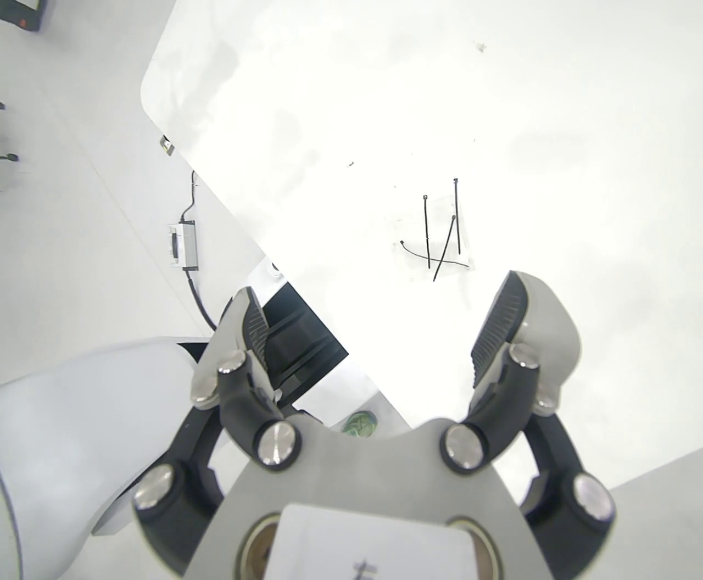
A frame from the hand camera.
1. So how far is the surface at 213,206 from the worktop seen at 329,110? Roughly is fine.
1298 millimeters
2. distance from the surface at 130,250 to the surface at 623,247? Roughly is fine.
2351 millimeters
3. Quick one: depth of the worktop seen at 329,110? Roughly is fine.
367 millimeters
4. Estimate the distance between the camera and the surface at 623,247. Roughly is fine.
264 millimeters
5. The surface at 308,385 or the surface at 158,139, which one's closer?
The surface at 308,385
